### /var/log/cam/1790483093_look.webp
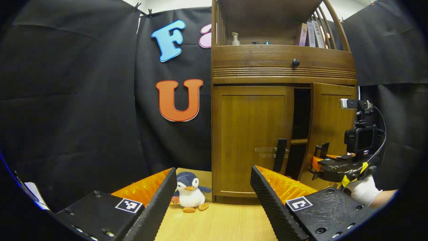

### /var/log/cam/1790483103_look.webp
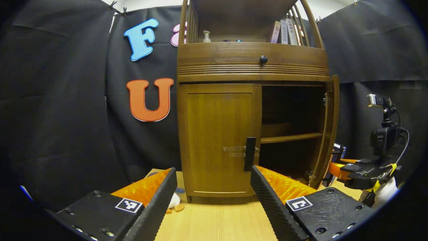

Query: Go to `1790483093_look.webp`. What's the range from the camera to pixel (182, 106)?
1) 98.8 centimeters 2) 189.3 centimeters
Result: 1
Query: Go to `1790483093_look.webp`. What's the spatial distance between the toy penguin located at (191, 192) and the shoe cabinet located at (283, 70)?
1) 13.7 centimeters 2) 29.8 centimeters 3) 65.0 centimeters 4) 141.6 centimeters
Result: 3
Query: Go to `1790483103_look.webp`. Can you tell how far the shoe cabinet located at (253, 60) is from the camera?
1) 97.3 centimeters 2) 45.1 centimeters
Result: 2
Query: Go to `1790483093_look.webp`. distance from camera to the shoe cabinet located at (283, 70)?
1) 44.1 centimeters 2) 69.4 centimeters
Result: 1
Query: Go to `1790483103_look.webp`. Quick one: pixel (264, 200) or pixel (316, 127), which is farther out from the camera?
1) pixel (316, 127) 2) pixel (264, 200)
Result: 1
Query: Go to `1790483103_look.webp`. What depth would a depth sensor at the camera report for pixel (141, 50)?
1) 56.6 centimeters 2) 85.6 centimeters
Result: 2
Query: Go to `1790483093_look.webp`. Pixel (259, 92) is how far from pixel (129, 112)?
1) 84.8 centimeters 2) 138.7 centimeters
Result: 1
